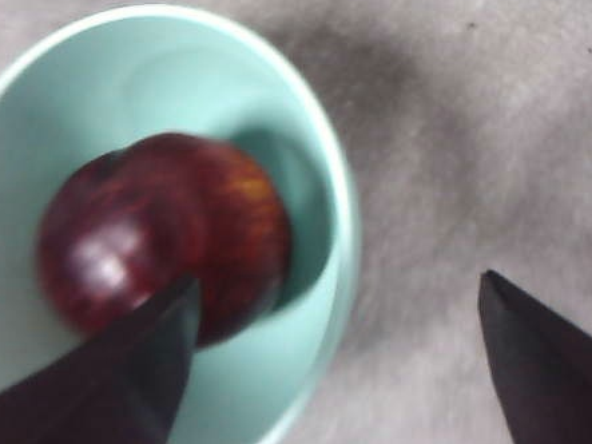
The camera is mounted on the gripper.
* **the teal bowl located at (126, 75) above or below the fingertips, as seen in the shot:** above
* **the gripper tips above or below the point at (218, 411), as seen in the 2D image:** above
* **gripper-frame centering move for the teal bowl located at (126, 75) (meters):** 0.06 left; 0.03 up
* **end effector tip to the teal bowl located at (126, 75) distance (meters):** 0.10
